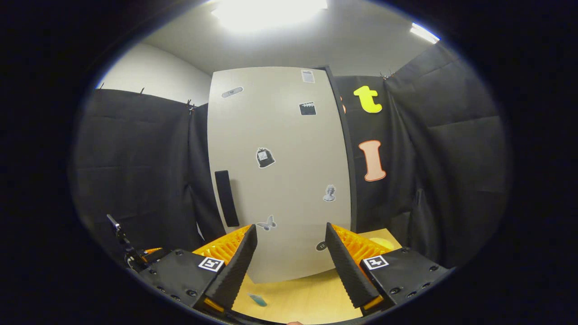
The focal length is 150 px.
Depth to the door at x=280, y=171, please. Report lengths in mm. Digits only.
331
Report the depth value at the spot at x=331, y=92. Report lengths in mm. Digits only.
329
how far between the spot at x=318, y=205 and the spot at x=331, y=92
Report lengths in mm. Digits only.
330
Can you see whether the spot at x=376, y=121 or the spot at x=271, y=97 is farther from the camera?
spot at x=376, y=121
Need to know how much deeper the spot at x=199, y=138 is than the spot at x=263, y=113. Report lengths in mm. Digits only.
550
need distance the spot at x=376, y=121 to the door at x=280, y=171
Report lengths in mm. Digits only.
780
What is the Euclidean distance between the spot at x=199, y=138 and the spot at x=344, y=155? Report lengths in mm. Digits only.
951
